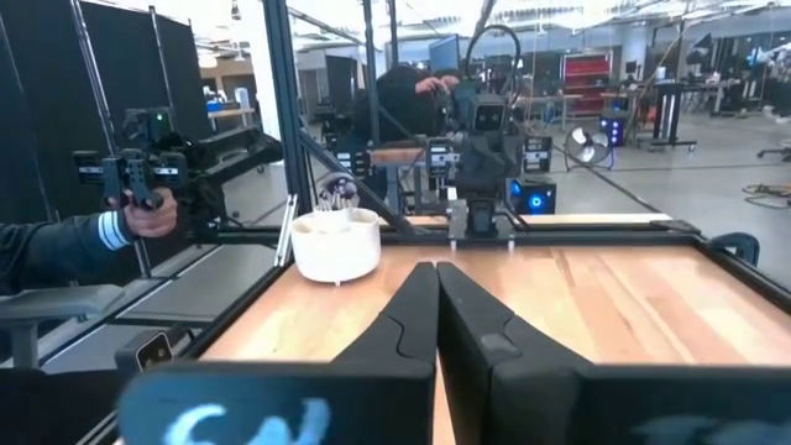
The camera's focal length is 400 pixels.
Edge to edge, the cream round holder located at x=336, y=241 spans 0.140 m.
